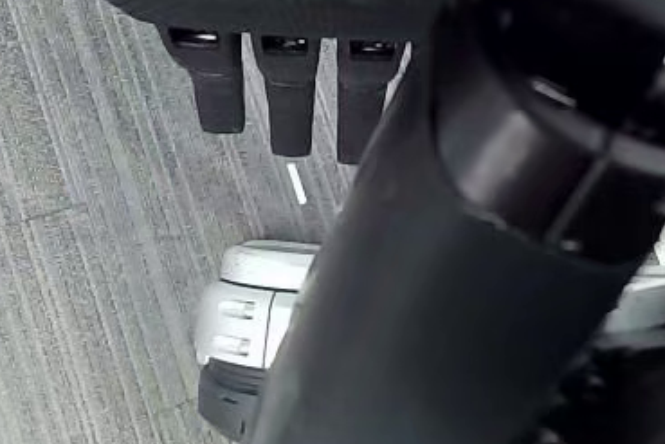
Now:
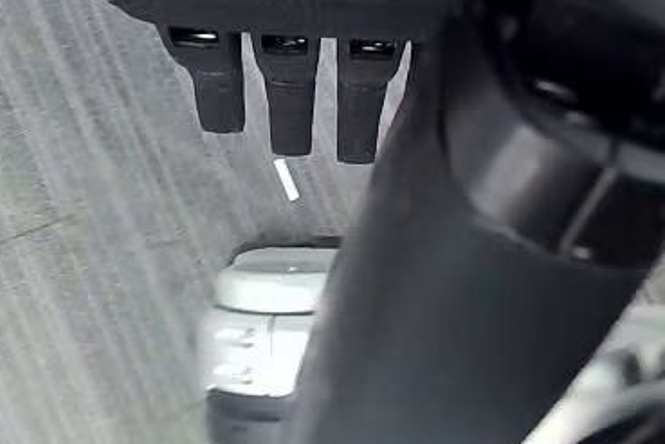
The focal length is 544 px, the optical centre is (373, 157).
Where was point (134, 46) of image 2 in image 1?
[159, 43]
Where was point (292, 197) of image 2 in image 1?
[302, 201]
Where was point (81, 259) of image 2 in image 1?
[88, 246]
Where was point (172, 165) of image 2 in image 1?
[185, 161]
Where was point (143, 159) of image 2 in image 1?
[158, 154]
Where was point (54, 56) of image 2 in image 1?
[81, 47]
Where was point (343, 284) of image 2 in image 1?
on the gripper
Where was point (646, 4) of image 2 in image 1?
on the gripper
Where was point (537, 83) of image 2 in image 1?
on the gripper
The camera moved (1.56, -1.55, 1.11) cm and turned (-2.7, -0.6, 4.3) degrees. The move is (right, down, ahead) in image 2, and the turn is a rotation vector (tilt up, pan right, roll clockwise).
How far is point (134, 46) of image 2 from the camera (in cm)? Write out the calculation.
Match in image 1: (159, 43)
Lens distortion: small
Corrected for the turn = (159, 43) rotated by (2.7, 0.6, -4.3) degrees = (154, 33)
Shift in x = 154 − 134 = 20 px
Pixels from centre = 154 − 373 = -219 px
Depth = (focal length × move right − pixels from centre × move ahead) ÷ shift = (544 × 1.56 − (-219) × 1.11) ÷ 20 = (848.64 − (-243.09)) ÷ 20 = 1091.73 ÷ 20 = 54.6 cm
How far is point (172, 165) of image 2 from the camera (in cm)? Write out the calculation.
Match in image 1: (185, 161)
Lens distortion: small
Corrected for the turn = (185, 161) rotated by (2.7, 0.6, -4.3) degrees = (191, 149)
Shift in x = 191 − 172 = 19 px
Pixels from centre = 191 − 373 = -182 px
Depth = (focal length × move right − pixels from centre × move ahead) ÷ shift = (544 × 1.56 − (-182) × 1.11) ÷ 19 = (848.64 − (-202.02)) ÷ 19 = 1050.66 ÷ 19 = 55.3 cm
